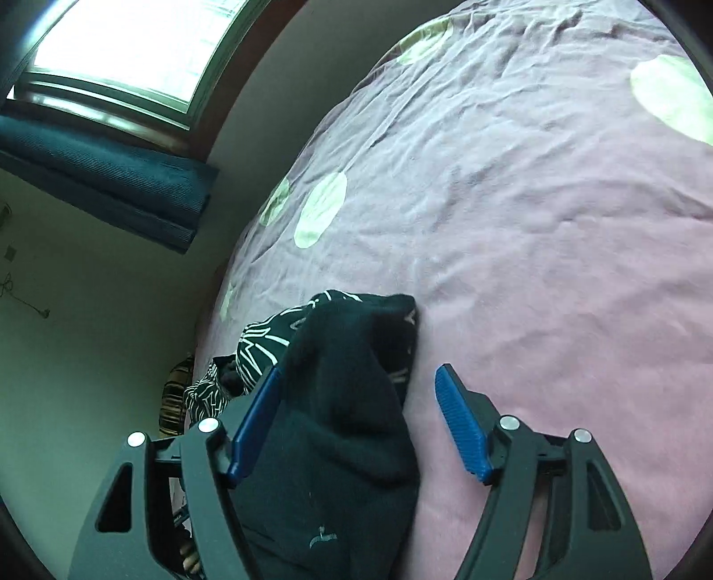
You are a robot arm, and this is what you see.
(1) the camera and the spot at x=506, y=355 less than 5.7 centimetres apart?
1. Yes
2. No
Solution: 2
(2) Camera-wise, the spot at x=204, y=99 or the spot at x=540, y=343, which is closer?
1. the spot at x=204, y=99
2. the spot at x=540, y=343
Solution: 2
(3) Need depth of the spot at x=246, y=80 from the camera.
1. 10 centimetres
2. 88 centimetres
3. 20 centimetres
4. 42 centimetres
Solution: 4
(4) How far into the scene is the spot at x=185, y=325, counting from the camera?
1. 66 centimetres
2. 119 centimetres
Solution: 2
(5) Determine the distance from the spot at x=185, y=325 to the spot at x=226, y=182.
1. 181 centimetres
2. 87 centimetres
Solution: 2
